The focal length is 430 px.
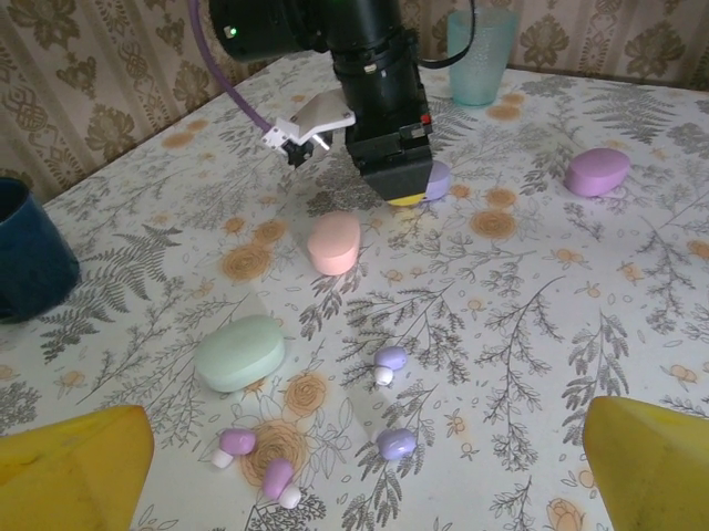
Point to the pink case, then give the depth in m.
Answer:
(335, 241), 0.347 m

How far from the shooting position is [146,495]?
0.802 feet

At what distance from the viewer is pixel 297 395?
0.28 meters

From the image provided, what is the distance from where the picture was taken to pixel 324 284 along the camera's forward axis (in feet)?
1.15

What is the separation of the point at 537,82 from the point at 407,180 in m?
0.35

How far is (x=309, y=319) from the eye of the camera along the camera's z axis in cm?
32.6

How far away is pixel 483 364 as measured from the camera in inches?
11.27

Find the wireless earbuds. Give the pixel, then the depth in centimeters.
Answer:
[389, 362], 28.1 centimeters

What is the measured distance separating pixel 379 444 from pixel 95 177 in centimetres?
45.8

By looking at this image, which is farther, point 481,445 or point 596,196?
point 596,196

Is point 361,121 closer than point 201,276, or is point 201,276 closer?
point 361,121

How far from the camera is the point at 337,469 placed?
0.808 ft

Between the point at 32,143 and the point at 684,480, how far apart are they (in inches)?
23.01

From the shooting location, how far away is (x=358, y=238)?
0.36m

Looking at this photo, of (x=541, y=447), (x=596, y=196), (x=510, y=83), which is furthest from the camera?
(x=510, y=83)

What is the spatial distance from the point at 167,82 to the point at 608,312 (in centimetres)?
58.6

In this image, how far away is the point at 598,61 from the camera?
60.8cm

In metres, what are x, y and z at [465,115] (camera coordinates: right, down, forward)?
(0.133, -0.187, 0.532)

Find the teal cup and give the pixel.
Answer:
(482, 39)

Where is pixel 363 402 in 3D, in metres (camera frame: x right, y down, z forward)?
(0.004, 0.087, 0.274)

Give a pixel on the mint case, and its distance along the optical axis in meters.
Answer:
(240, 353), 0.277 meters
